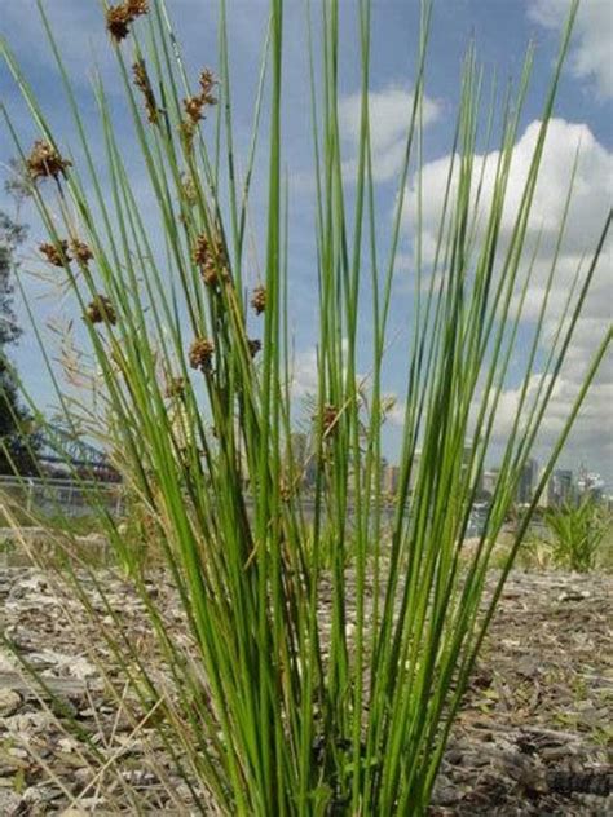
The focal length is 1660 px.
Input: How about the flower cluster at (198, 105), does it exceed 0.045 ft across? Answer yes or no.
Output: Yes
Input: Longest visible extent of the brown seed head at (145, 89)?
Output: 0.2 ft
